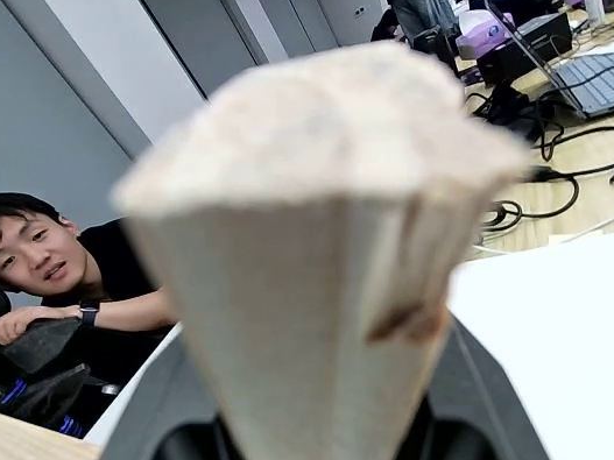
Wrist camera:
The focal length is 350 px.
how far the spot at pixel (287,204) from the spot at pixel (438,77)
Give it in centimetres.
3.5 cm
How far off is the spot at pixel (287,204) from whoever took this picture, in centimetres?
4.0 cm
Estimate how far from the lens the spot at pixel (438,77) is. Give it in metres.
0.055 m
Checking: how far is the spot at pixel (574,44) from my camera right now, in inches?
35.0 in
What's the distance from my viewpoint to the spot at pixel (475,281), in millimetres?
382 mm
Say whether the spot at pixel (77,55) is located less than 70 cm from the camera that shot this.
No
